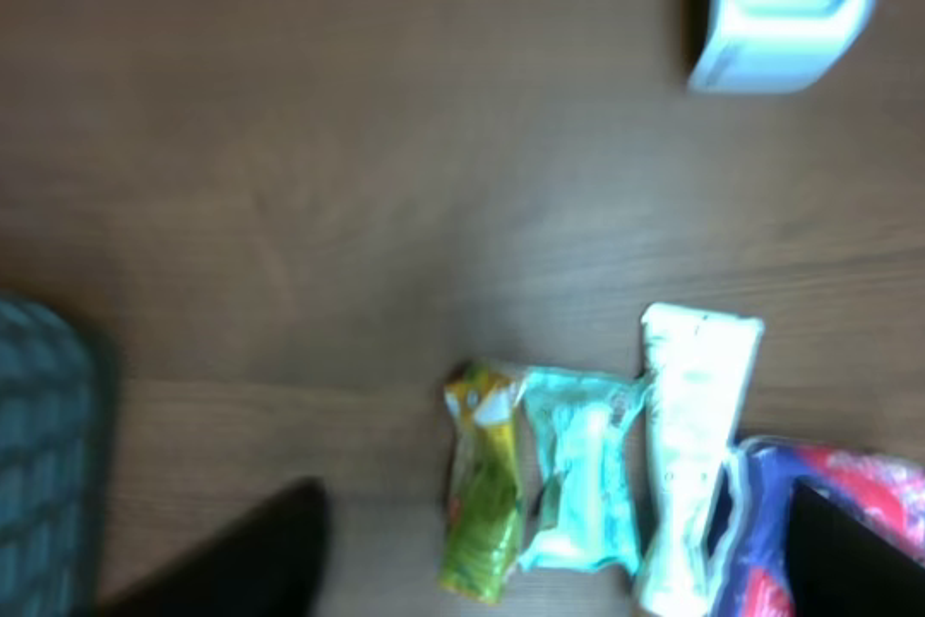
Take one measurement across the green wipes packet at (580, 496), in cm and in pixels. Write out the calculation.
Real span ≈ 12.1 cm
Edge pixels: (579, 570), (583, 375)
Apparent span = √((583 − 579)² + (570 − 375)²) = 195 px
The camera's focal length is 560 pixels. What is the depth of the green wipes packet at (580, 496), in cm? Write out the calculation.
Depth = focal length × real span ÷ apparent span = 560 × 12.1 ÷ 195 = 34.7 cm
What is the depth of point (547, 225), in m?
0.372
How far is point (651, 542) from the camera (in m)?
0.337
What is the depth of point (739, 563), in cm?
33.3
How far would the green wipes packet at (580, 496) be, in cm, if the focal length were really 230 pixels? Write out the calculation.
Depth = focal length × real span ÷ apparent span = 230 × 12.1 ÷ 195 = 14.3 cm
